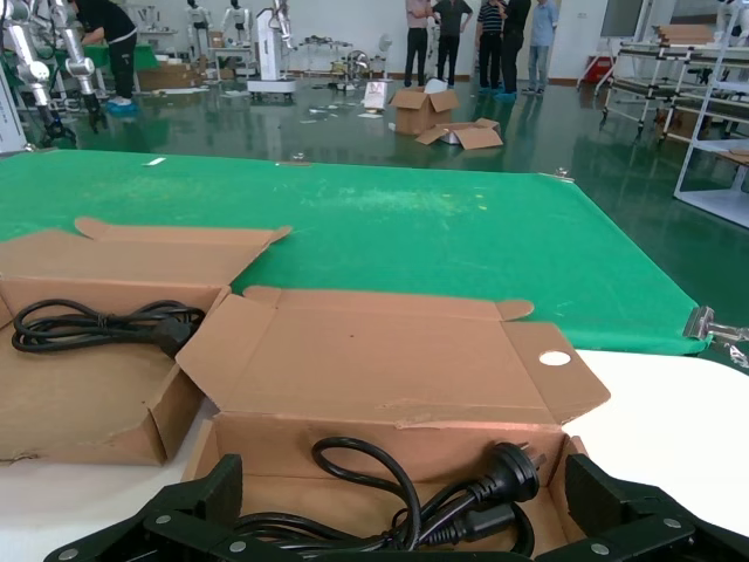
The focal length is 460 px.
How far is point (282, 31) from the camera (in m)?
5.053
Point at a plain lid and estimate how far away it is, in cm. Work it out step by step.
Location: (378, 357)
Edges: (184, 348), (590, 371)
Size in pixels = √((590 − 184)² + (371 − 348)²) = 407 px
True size ≈ 32.0 cm
Distance from the camera = focal length × true size / size in pixels = 460 × 32.0 / 407 = 36.2 cm
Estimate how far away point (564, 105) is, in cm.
499.8
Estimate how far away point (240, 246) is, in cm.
60.8
